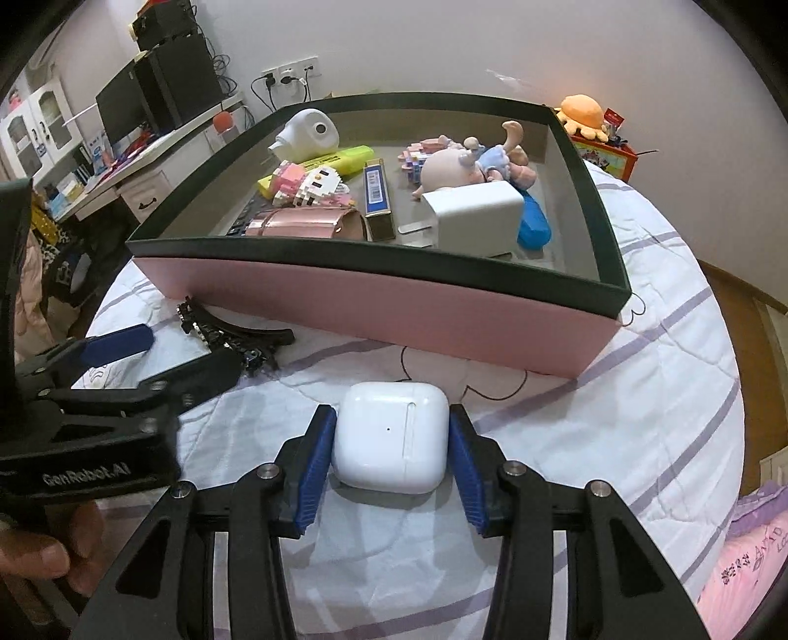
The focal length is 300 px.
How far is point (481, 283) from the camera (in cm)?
9.6
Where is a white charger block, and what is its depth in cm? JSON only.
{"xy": [392, 427], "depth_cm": 10.3}
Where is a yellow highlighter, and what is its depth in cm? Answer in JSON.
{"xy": [348, 161], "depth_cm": 21.7}
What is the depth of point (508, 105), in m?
0.198
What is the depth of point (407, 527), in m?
0.100
